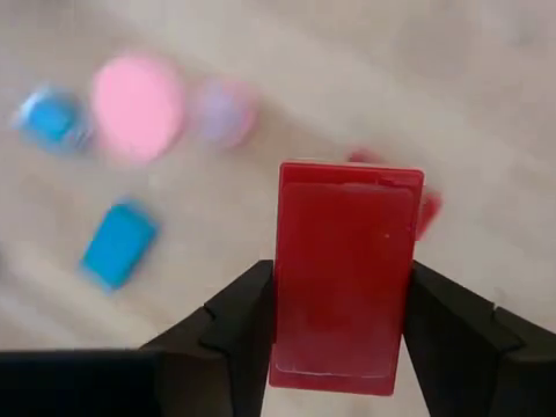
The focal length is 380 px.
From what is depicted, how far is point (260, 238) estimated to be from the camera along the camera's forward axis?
26.8 cm

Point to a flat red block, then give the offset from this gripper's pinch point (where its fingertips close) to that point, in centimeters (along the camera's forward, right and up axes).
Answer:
[339, 272], offset (-1.7, -0.2, 0.3)

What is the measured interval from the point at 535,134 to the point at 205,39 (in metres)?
0.213

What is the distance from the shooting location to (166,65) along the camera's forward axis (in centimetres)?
25.7

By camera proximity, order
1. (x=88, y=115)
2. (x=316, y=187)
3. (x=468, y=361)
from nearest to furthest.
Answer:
(x=468, y=361) → (x=316, y=187) → (x=88, y=115)

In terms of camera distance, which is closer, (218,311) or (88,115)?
(218,311)

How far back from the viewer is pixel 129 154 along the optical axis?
0.277 meters

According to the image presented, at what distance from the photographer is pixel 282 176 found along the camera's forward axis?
88mm

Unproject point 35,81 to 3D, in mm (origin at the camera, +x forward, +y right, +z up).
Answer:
(282, -177, 93)

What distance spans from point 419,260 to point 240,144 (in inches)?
5.64

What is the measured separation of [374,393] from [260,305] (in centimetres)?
4.7

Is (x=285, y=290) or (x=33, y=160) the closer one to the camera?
(x=285, y=290)

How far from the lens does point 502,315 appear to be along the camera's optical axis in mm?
68

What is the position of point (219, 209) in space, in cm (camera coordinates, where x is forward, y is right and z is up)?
(27.1, -4.1, 0.0)

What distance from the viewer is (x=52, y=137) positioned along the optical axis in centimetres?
28.0

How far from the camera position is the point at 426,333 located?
8.1 centimetres

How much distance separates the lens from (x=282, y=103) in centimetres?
24.4

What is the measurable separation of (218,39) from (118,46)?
0.237 feet
